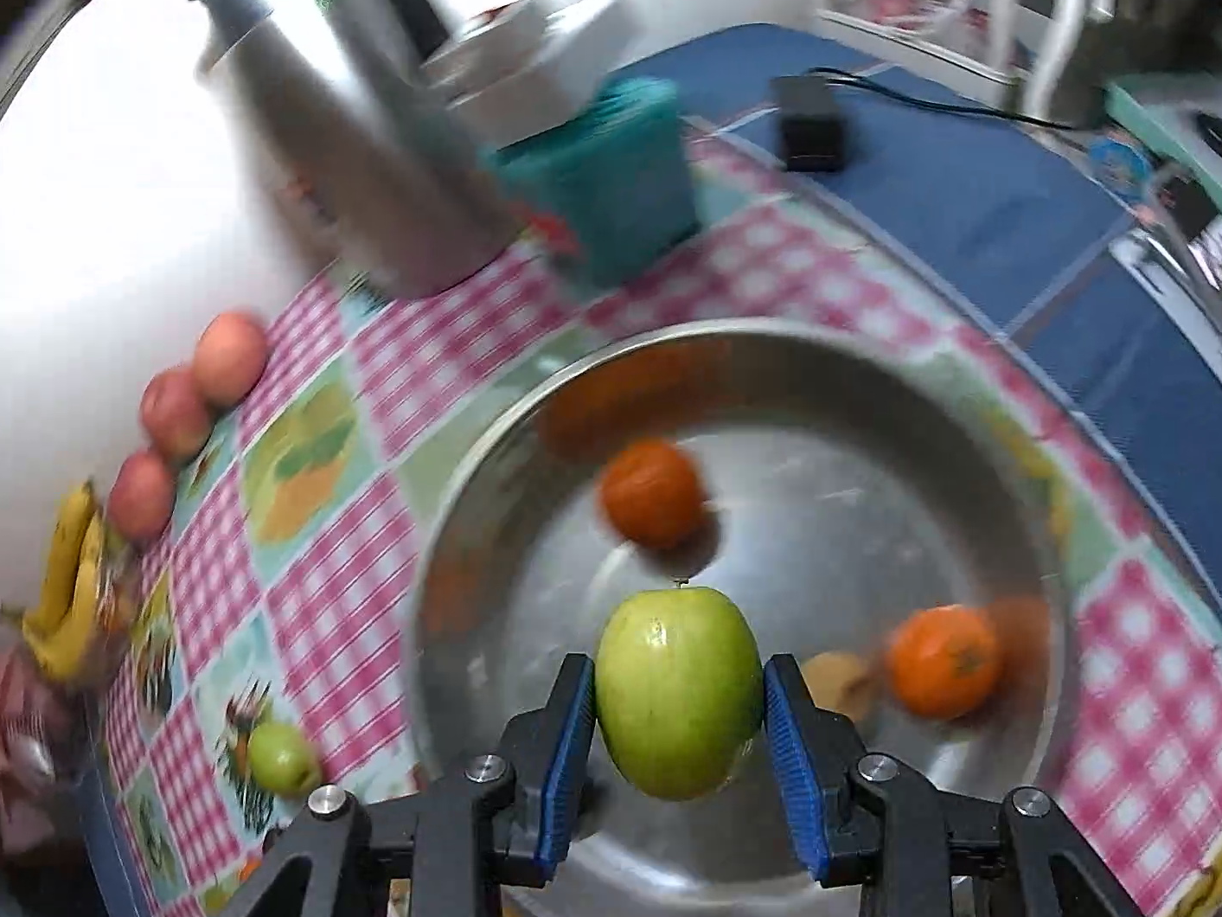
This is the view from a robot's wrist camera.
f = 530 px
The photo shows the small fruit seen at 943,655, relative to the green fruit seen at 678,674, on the right.
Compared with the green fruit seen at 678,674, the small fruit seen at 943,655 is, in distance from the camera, farther.
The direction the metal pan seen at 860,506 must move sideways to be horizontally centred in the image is left.
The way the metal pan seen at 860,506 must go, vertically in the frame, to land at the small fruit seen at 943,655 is down.
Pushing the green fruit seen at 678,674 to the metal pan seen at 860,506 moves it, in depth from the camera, farther
